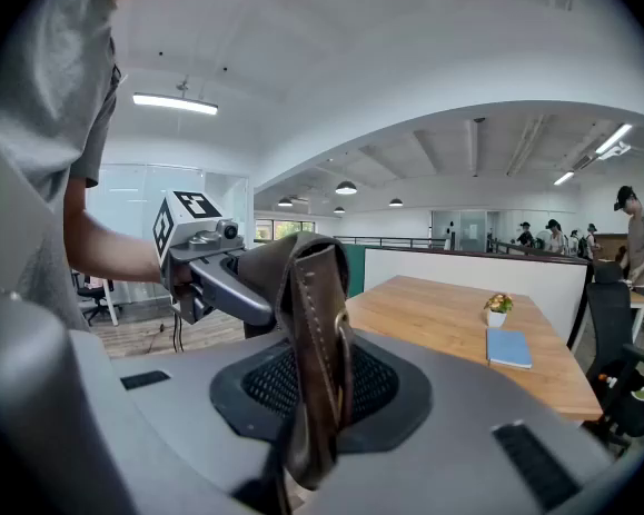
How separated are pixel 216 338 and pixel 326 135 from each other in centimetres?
285.5

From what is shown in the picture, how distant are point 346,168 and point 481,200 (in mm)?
5262

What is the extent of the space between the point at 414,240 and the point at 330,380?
7.919m

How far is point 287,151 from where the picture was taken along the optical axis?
2594 millimetres

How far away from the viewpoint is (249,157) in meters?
3.252

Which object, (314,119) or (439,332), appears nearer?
(439,332)

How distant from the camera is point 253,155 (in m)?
3.278

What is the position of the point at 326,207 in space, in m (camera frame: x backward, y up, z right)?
(-6.959, 2.134, 0.180)

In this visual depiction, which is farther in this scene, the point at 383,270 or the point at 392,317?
the point at 383,270

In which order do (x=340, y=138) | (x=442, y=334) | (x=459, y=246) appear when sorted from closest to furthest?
1. (x=442, y=334)
2. (x=340, y=138)
3. (x=459, y=246)

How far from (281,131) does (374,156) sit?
314.1 cm

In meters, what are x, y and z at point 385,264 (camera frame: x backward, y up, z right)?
(-1.502, -0.067, 0.588)

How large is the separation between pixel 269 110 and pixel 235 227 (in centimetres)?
397.6

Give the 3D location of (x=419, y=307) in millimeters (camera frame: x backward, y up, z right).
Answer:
(-771, -263, 495)

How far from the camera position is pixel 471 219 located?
544.0cm

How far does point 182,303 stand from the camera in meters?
0.180

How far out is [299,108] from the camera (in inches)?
89.70

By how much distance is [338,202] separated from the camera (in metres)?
7.701

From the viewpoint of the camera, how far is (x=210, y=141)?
263.9 cm

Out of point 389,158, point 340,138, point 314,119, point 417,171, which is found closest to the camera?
point 340,138

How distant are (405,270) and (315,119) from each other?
2430 mm

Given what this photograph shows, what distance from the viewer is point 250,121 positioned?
2920 millimetres

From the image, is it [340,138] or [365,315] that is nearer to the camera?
[365,315]
